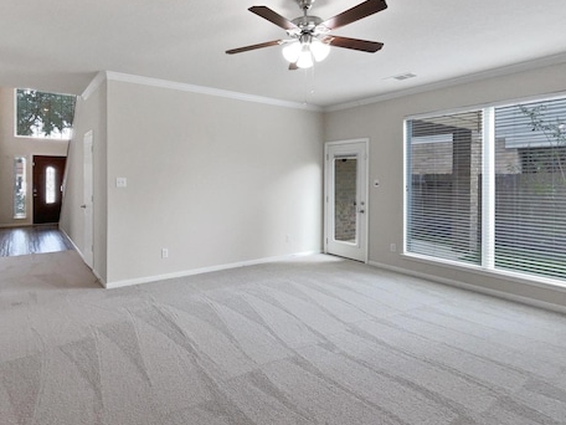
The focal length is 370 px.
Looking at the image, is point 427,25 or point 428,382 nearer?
point 428,382

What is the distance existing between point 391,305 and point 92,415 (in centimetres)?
328

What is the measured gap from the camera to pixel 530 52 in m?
4.22

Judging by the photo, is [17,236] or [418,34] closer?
[418,34]

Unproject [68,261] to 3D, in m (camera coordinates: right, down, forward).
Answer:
(-3.65, 0.84, 5.86)

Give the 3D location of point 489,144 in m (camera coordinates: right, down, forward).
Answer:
(2.55, -0.85, 5.01)

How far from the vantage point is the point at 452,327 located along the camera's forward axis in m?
3.75

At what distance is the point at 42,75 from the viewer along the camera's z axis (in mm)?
4428

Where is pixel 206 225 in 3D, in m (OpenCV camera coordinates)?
(-1.17, 0.20, 5.48)

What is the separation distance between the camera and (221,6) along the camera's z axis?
2.82 m

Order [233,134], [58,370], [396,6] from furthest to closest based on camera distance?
1. [233,134]
2. [396,6]
3. [58,370]

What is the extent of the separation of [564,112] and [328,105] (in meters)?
3.41

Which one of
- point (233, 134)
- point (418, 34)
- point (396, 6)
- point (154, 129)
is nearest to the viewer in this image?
point (396, 6)

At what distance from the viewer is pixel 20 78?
4.52 meters

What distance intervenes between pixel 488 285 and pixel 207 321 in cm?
356

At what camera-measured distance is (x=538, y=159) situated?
15.0 feet

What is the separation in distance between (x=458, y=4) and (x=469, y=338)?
9.07ft

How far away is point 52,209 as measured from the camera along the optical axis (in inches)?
409

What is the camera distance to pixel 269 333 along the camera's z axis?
11.1 ft

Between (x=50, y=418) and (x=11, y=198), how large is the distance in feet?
33.1

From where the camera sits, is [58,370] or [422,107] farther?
[422,107]

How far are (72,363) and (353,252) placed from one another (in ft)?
16.3

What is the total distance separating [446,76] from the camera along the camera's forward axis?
5.07 m
